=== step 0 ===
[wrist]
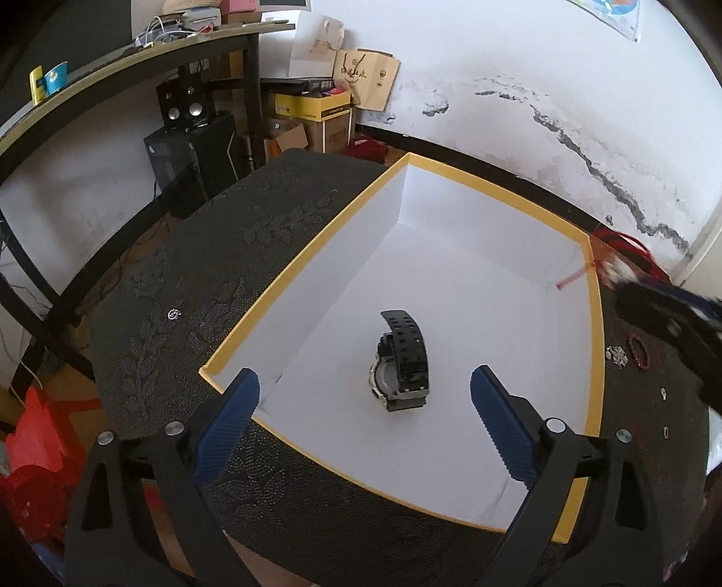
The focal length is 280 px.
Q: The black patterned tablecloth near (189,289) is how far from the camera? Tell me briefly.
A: Depth: 0.285m.
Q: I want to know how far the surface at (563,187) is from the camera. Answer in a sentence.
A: It's 1.187m away.
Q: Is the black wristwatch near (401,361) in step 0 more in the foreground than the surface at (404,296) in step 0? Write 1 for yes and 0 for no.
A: 1
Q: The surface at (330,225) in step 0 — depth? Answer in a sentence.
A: Its depth is about 0.203m.
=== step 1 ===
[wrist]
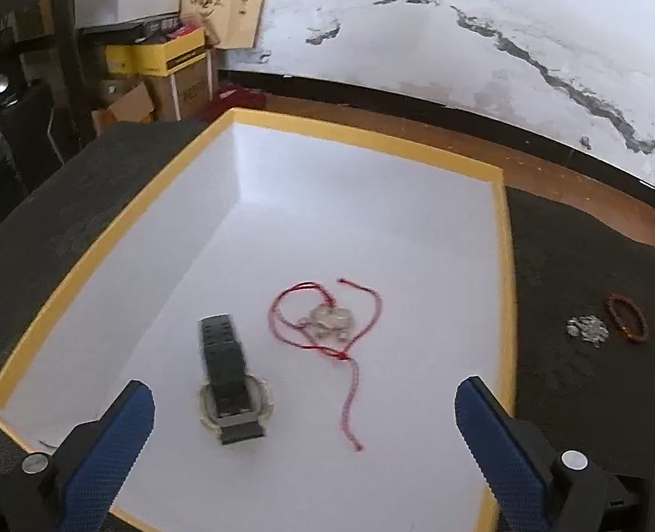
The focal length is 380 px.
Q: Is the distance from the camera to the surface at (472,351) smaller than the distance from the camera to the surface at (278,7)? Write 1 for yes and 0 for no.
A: 1
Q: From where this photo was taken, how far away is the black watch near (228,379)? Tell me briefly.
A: 0.201m from the camera.
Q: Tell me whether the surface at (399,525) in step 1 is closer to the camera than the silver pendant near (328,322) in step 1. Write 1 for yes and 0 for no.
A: 1
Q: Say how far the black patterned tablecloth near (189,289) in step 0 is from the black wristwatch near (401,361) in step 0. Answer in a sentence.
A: I get 0.258m.
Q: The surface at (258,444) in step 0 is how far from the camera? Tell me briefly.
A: 0.197m, roughly.
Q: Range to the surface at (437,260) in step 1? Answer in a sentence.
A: It's 0.359m away.
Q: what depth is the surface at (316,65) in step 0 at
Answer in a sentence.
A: That's 0.984m.
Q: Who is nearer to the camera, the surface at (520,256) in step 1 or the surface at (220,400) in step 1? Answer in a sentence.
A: It's the surface at (220,400) in step 1.
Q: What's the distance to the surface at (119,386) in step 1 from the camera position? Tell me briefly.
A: Estimated at 0.244m.
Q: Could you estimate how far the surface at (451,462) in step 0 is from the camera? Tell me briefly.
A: Estimated at 0.199m.
